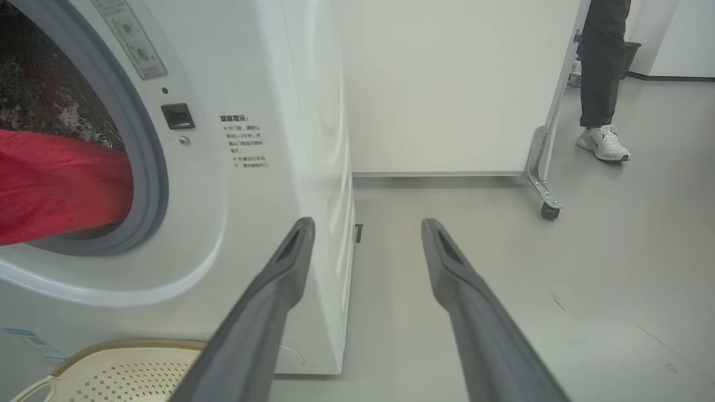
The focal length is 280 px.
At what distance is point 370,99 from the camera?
2.467 ft

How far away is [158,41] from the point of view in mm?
174

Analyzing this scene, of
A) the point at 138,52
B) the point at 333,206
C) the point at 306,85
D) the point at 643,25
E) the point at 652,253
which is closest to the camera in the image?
the point at 138,52

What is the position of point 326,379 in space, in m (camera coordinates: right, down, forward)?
(-0.046, 0.291, 0.439)

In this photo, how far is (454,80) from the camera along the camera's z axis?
0.71 metres

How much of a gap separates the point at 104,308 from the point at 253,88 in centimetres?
36.2

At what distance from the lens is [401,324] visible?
516mm

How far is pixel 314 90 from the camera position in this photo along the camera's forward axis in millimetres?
289

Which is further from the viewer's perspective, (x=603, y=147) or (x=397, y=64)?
(x=603, y=147)

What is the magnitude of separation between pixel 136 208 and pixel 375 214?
61.3 cm

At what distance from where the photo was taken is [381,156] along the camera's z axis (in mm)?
848

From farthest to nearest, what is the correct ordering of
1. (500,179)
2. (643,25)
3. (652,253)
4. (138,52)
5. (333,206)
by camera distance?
1. (643,25)
2. (500,179)
3. (652,253)
4. (333,206)
5. (138,52)

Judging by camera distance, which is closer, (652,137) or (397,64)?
(397,64)

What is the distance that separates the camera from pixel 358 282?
604 mm

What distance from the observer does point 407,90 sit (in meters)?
0.73

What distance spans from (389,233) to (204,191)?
54.7 cm

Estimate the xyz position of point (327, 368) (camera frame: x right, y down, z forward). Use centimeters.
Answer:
(-4.2, 25.8, 41.5)

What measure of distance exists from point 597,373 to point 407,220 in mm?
484

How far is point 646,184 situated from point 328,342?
113.4cm

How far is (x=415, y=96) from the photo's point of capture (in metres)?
0.74

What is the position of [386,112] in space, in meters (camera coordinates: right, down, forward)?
(0.087, -0.244, 0.770)

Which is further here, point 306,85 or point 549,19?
point 549,19

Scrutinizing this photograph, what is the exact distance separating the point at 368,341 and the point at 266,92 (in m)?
0.45
